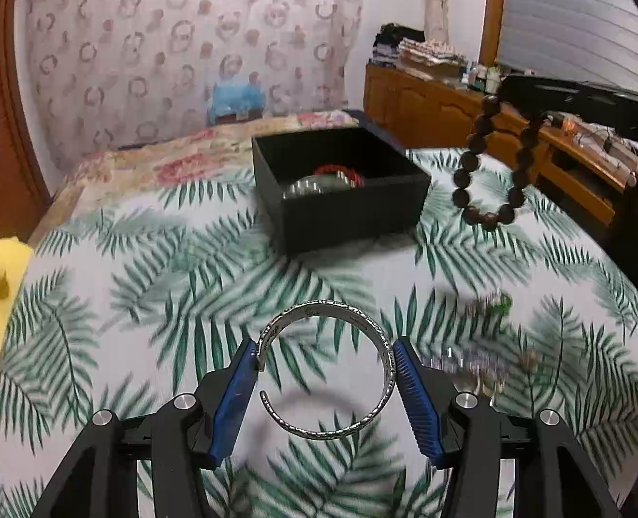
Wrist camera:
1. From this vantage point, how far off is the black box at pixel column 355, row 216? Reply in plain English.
The distance from the camera to the black box at pixel column 355, row 216 is 0.231 m.
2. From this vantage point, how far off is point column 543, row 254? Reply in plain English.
The distance from the camera to point column 543, row 254 is 0.254 m.
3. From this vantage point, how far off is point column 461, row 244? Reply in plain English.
The distance from the camera to point column 461, row 244 is 0.258 m.
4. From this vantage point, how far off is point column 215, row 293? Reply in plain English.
The distance from the camera to point column 215, row 293 is 0.209 m.
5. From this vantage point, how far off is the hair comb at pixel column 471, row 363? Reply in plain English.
The distance from the camera to the hair comb at pixel column 471, row 363 is 0.171 m.
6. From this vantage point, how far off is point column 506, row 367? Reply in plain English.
The distance from the camera to point column 506, row 367 is 0.167 m.
